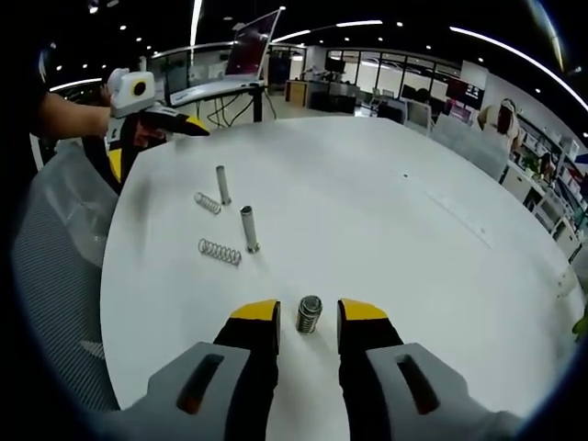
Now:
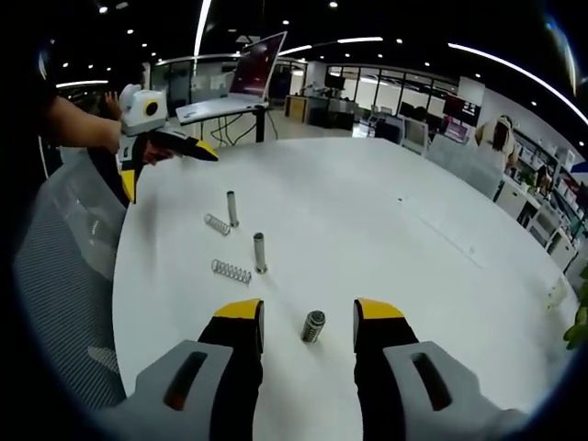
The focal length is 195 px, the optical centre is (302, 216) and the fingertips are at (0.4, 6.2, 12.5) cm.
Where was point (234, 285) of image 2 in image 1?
[223, 267]
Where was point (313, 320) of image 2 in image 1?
[307, 307]
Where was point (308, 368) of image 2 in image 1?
[307, 363]
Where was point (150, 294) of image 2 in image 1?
[138, 279]
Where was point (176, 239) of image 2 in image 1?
[166, 220]
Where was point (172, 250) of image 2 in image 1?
[161, 231]
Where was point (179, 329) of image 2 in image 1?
[168, 316]
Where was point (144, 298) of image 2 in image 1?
[133, 283]
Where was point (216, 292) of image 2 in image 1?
[205, 277]
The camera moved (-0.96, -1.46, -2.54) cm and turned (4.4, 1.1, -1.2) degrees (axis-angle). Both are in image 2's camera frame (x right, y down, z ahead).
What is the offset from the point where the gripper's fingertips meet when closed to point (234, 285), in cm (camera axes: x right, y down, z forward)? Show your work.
Same point in image 1: (223, 267)
Lens distortion: small
Without the rotation = (223, 267) rotated by (-4.4, -1.1, 1.2) degrees = (215, 282)
Shift in x = 215 - 234 = -19 px
Pixels from centre = 215 - 302 = -87 px
Depth = (focal length * move right - pixels from centre * move ahead) / shift = (195 * (-0.96) - (-87) * (-2.54)) / (-19) = (-187.2 - 220.98) / (-19) = -408.18 / (-19) = 21.5 cm
Right of the camera ≈ -8.2 cm
Down from the camera ≈ 8.3 cm
From the fingertips = (right, down, depth) - fingertips = (-8.2, 8.3, 21.5) - (0.4, 6.2, 12.5) = (-8.6, 2.1, 9.0) cm
If I closed now, would that point be between the fingertips? no
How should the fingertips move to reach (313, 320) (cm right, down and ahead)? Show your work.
Same point in image 1: (307, 307)
Lens distortion: too large to triangulate
Depth by eye ≈ 14.2 cm
Right of the camera ≈ 0.9 cm
Down from the camera ≈ 8.4 cm
From the fingertips = (right, down, depth) - fingertips = (0.9, 8.4, 14.2) - (0.4, 6.2, 12.5) = (0.5, 2.2, 1.7) cm
If I closed now, would that point be between the fingertips? no
